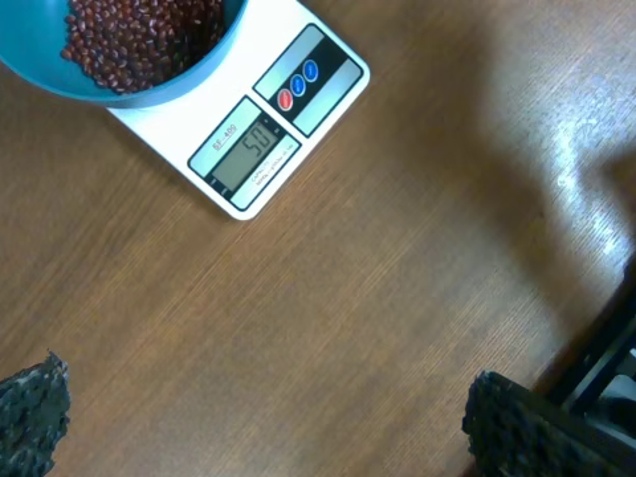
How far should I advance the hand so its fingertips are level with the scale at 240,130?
Estimated 0.248 metres.
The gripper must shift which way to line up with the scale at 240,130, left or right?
Left, that's it.
